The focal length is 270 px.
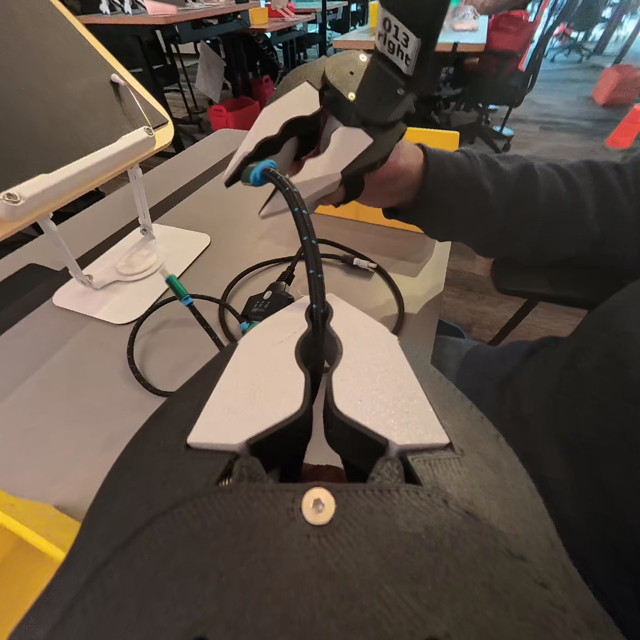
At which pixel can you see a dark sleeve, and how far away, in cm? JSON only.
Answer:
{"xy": [502, 201], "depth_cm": 28.9}

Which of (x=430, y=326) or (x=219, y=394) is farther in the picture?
(x=430, y=326)

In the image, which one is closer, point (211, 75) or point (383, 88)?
point (383, 88)

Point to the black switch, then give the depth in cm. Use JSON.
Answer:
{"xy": [265, 304], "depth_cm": 34.5}

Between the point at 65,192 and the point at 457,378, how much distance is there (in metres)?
0.52

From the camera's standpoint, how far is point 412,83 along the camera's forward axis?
21.3 centimetres

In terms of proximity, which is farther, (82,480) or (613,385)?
(82,480)

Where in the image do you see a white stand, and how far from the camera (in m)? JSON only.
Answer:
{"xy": [131, 273], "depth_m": 0.440}

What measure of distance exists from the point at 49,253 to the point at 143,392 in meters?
0.40

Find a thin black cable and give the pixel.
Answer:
[360,265]

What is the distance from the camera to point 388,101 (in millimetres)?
205

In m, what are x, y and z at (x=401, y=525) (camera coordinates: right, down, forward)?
(0.014, 0.036, 0.047)

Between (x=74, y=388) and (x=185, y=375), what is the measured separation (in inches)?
5.28

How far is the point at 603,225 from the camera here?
0.937 feet

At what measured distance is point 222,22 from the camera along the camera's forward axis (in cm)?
212.3

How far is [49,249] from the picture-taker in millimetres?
506

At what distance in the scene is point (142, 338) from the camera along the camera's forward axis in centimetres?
37.3

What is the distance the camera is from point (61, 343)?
373 millimetres

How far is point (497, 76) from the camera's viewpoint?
5.955 feet

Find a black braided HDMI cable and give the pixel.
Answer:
[311, 256]

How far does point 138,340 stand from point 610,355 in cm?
50.7

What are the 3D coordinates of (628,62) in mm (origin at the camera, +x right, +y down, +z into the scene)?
(4091, -3411, 3557)
